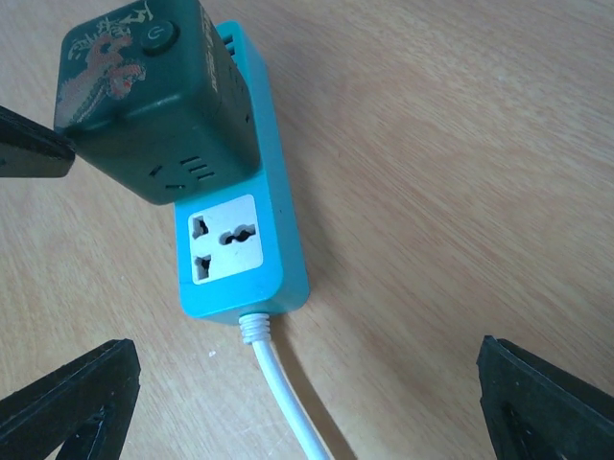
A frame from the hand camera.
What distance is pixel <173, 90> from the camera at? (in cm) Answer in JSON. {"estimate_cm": 11.7}
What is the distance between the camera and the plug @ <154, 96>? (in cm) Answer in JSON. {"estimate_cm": 11.8}
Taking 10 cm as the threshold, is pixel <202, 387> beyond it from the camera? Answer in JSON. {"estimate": true}
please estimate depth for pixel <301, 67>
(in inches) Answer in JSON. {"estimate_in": 8.6}
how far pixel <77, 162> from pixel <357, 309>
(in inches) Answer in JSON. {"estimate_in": 8.6}
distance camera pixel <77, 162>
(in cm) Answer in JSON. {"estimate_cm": 25.9}
